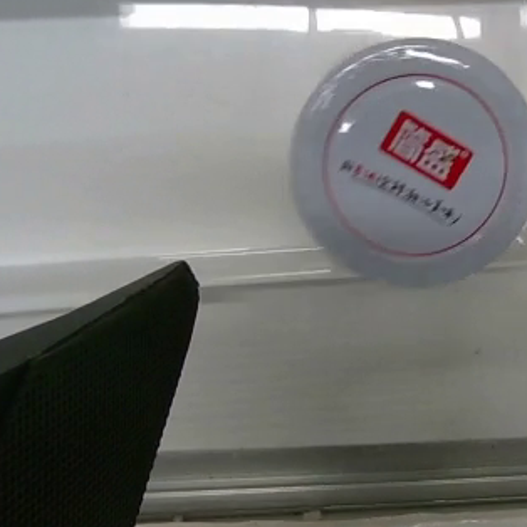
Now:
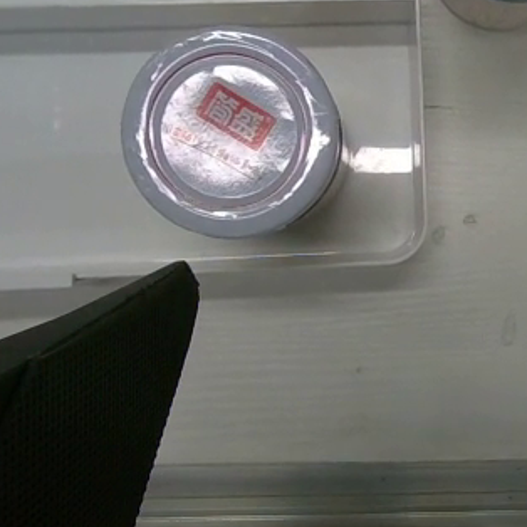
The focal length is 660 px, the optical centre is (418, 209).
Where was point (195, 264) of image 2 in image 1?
[307, 249]
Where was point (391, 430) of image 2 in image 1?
[509, 407]
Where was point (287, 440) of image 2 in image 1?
[404, 419]
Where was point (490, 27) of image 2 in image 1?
out of view
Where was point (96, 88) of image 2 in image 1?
[186, 54]
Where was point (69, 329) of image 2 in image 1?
on the gripper
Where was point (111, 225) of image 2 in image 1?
[213, 210]
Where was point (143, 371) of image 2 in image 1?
on the gripper
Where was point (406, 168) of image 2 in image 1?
out of view
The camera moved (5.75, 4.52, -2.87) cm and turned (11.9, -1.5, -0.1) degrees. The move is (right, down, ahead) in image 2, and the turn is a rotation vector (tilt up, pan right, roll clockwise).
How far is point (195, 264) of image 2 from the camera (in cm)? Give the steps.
Same point in image 1: (307, 249)
Lens distortion: small
With the camera's turn undone = (307, 249) rotated by (-11.9, 1.5, 0.1) degrees = (321, 390)
Parallax in x = 321 - 195 = 126 px
Pixels from centre = 321 - 418 = -97 px
Depth = (focal length × move right - pixels from centre × move ahead) / parallax = (660 × 5.75 - (-97) × (-2.87)) / 126 = (3795 - 278.39) / 126 = 3516.61 / 126 = 27.9 cm
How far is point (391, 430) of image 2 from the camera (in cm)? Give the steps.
Same point in image 1: (509, 407)
Lens distortion: small
With the camera's turn undone = (509, 407) rotated by (-11.9, 1.5, 0.1) degrees = (535, 570)
Parallax in x = 535 - 391 = 144 px
Pixels from centre = 535 - 418 = 117 px
Depth = (focal length × move right - pixels from centre × move ahead) / parallax = (660 × 5.75 - 117 × (-2.87)) / 144 = (3795 - (-335.79)) / 144 = 4130.79 / 144 = 28.7 cm
